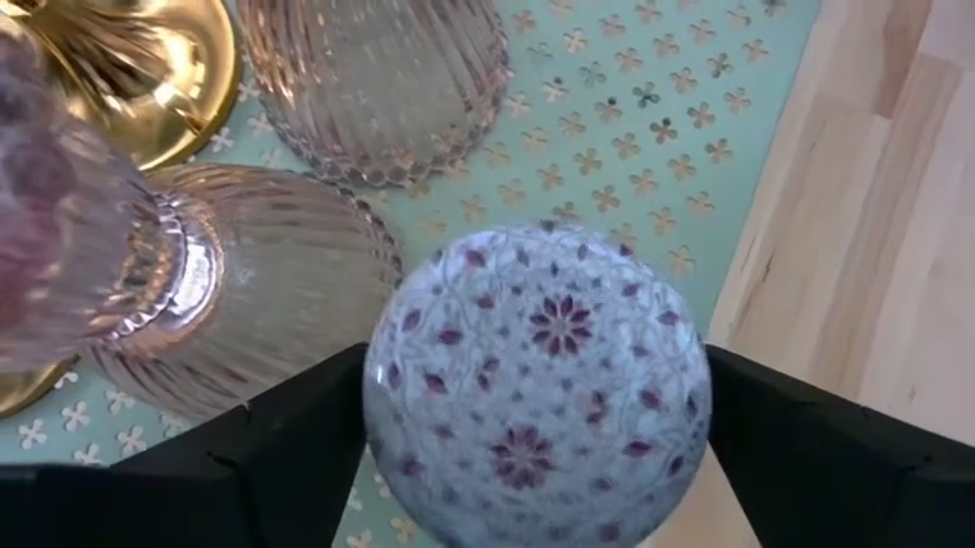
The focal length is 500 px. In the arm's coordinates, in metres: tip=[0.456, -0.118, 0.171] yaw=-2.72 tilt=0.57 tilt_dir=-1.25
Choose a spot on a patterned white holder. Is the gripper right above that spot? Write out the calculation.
Patterned white holder: at (537, 385)
Where the gripper would land: (537, 365)
Gap right in the image ≈ -0.004 m
Gap up in the image ≈ -0.005 m
Image right, in the arm's axes = (cos(yaw), sin(yaw)) = (cos(-2.72), sin(-2.72)) = (-0.912, -0.409)
Image up, in the arm's axes = (-sin(yaw), cos(yaw)) = (0.409, -0.912)
Move = gap right × image right + gap up × image up = -0.004 × (-0.912, -0.409) + (-0.005) × (0.409, -0.912) = (0.002, 0.006) m
Goal = tip + move = (0.456, -0.118) + (0.002, 0.006) = (0.458, -0.112) m
Distance to move = √(0.002² + 0.006²) = 0.006 m
Lined up (within 0.02 m)? 0.006 < 0.02, so yes
